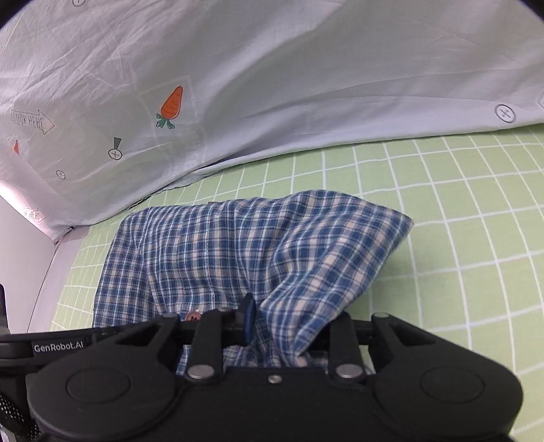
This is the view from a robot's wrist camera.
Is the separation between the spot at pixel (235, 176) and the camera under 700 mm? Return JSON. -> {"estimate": true}
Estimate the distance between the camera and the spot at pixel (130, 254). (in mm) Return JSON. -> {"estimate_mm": 190}
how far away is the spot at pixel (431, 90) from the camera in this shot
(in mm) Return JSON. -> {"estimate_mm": 229}
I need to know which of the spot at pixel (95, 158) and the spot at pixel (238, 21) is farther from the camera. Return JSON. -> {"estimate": "spot at pixel (95, 158)"}
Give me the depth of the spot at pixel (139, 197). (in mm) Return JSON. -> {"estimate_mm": 419}
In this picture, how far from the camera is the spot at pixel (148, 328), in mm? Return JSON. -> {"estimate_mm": 77}
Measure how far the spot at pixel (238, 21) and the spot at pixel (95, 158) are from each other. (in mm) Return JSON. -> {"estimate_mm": 331}
